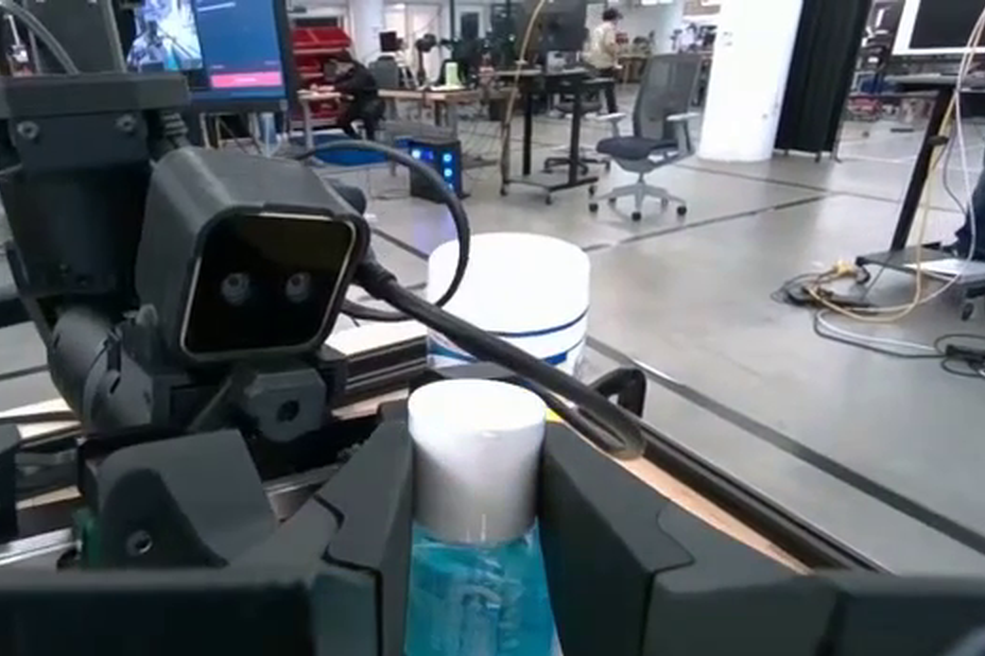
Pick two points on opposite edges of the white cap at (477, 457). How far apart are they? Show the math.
Real size ≈ 2.8 cm
Edge pixels: (477, 380), (477, 543)
Size in pixels = 543 - 380 = 163 px
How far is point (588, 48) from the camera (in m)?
5.254
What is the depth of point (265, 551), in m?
0.064
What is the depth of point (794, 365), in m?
2.450
